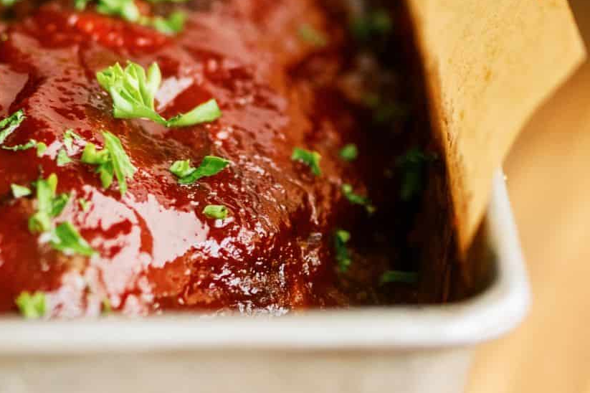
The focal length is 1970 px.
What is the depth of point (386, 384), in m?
0.263
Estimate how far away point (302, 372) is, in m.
0.261
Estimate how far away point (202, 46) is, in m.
0.335
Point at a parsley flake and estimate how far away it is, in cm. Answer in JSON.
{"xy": [143, 93], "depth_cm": 31.4}
